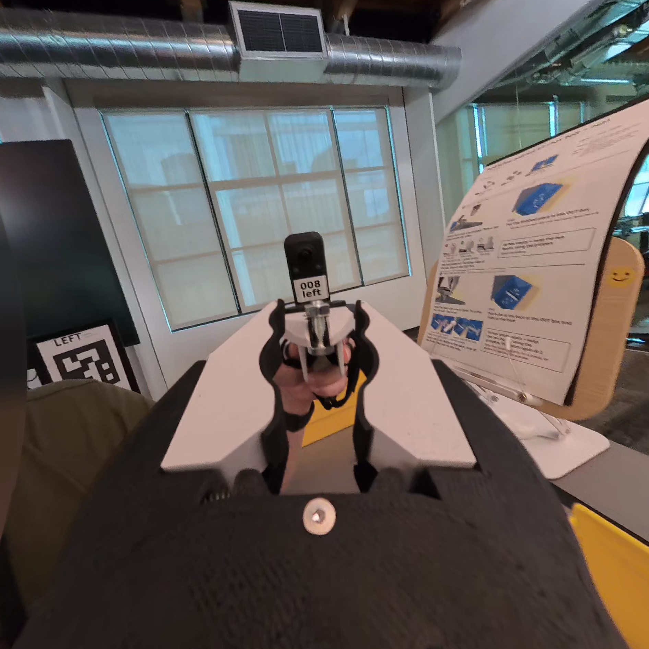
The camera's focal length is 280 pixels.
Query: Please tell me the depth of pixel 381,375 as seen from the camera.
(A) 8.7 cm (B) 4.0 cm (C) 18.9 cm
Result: (A) 8.7 cm
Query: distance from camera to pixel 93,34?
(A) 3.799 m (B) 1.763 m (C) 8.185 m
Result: (B) 1.763 m
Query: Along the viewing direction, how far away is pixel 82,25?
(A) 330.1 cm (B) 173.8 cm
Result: (B) 173.8 cm
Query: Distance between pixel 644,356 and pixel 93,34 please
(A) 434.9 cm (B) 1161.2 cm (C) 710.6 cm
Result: (A) 434.9 cm
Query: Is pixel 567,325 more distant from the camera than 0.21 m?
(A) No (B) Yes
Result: (B) Yes
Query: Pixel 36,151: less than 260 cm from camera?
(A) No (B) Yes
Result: (B) Yes
